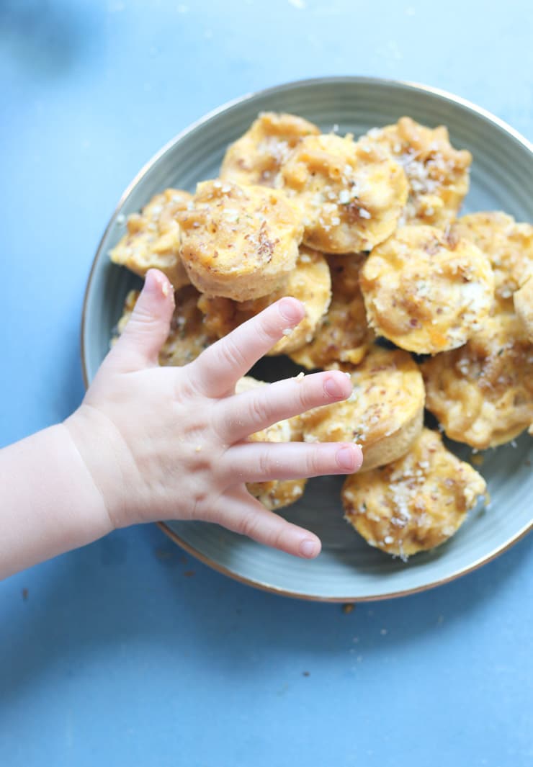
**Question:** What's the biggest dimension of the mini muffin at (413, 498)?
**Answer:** 0.046 metres

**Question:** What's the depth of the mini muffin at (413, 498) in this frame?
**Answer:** 0.377 metres

